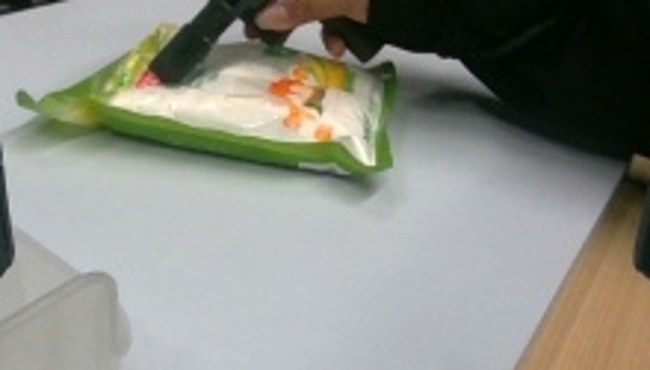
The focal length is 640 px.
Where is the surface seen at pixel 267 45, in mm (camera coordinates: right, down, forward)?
(-41, -99, 448)

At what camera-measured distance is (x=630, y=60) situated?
1.206 feet

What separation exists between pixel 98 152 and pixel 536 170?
263 mm

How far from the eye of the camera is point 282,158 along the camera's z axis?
0.360m

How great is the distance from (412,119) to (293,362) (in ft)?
0.767

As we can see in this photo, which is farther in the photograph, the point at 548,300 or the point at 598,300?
the point at 598,300

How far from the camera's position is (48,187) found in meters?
0.330

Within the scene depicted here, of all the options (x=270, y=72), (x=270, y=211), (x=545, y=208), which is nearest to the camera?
(x=270, y=211)

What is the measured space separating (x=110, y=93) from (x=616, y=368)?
29.2 centimetres

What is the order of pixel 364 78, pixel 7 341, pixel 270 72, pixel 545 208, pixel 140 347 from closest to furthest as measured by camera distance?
1. pixel 7 341
2. pixel 140 347
3. pixel 545 208
4. pixel 270 72
5. pixel 364 78

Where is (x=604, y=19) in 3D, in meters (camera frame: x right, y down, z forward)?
(0.157, -0.094, 0.370)

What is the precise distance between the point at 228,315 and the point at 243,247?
1.83 inches

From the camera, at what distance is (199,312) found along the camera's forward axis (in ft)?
0.886

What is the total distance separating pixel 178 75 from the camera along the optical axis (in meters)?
0.396

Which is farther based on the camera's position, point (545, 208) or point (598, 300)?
point (545, 208)

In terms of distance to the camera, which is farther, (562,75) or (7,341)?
(562,75)

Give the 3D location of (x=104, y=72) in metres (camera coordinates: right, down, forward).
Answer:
(-0.139, -0.070, 0.388)

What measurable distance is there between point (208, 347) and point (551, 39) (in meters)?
0.267

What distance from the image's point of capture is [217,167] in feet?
1.203

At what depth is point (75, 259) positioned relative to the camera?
28.6cm

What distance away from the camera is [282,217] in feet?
1.094

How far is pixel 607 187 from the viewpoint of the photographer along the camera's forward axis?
15.58 inches

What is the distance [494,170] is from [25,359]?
1.031 feet
